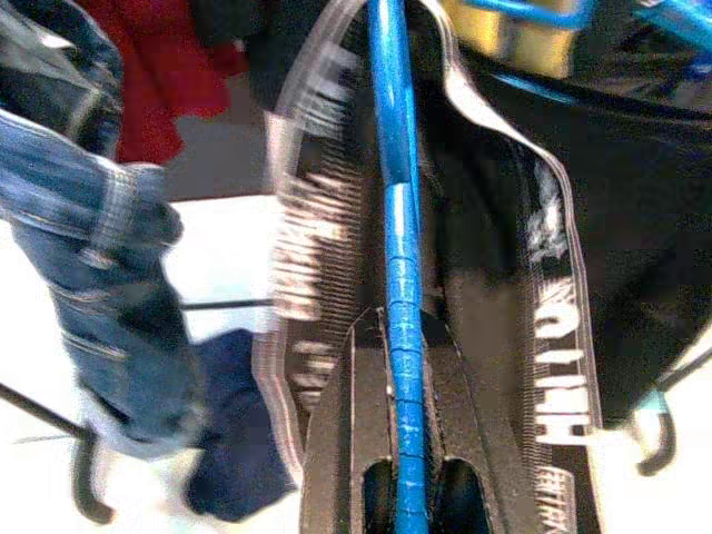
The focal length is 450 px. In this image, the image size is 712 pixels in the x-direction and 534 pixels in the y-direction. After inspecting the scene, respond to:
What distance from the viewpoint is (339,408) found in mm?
72

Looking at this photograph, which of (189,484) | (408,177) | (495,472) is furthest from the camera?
(189,484)

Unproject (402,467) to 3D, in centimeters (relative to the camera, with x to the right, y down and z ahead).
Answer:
(0.7, 3.2, 6.9)

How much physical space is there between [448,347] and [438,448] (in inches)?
0.77

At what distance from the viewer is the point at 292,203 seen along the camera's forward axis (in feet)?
0.433

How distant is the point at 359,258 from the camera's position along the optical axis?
13.9 cm

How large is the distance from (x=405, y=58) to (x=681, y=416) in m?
1.069

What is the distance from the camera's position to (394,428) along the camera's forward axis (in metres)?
0.069

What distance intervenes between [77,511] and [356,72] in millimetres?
893

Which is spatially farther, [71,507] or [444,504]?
[71,507]

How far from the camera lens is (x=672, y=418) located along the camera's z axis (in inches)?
34.53

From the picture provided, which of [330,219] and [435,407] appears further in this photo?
[330,219]

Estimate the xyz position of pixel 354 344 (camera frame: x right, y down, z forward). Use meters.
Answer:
(0.000, 0.016, 0.085)

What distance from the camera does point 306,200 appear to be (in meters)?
0.134

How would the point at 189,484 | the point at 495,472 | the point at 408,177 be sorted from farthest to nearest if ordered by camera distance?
the point at 189,484
the point at 408,177
the point at 495,472

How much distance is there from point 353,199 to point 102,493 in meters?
0.857

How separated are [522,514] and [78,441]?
0.929 m

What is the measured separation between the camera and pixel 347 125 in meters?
0.138

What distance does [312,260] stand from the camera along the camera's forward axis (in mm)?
135

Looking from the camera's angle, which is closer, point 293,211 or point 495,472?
point 495,472

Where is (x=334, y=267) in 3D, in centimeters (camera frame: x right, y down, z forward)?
(-0.7, 0.2, 13.7)

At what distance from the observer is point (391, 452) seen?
65mm
